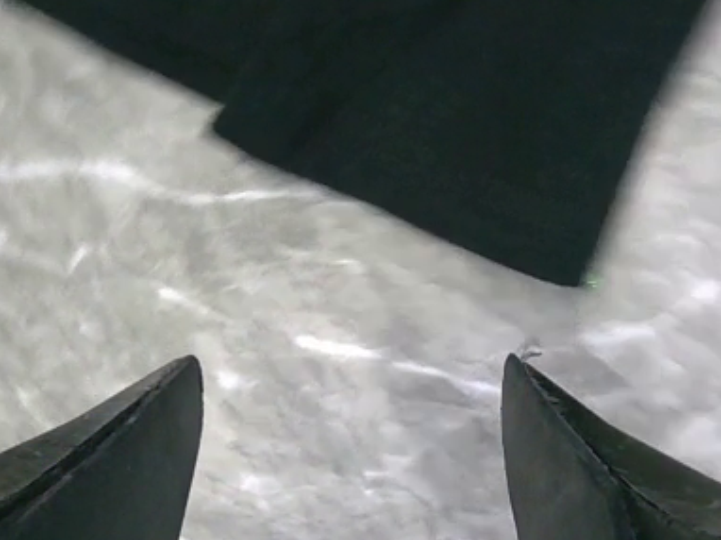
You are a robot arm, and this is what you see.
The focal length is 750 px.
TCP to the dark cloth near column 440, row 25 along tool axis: 0.08 m.
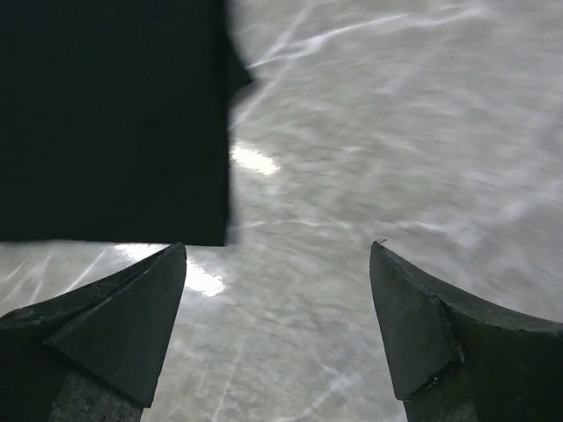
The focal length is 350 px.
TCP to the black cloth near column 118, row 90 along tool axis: 0.20 m.
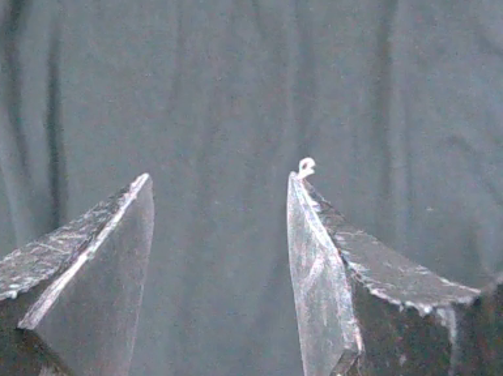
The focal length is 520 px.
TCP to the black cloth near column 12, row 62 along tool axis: 0.15 m.
